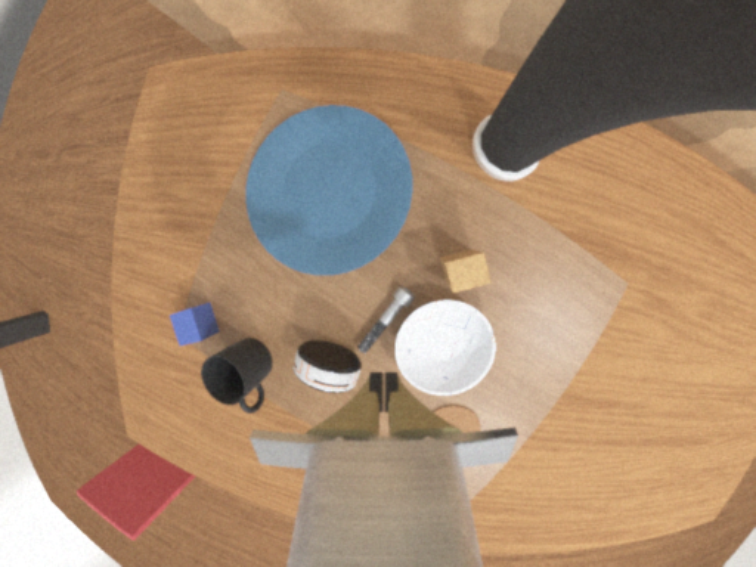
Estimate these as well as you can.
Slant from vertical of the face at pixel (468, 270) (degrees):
90
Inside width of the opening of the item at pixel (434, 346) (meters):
0.12
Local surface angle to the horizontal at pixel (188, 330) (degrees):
1
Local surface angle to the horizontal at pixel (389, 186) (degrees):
23
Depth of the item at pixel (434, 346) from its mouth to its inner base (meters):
0.04
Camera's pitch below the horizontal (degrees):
79
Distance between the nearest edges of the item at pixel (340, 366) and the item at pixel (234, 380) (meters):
0.06
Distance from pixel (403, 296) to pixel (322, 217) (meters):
0.15
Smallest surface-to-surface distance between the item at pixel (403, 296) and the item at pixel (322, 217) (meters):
0.05
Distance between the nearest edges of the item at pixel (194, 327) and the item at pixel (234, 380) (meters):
0.04
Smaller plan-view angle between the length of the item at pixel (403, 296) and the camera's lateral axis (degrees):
53
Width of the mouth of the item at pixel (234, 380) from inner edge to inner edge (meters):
0.07
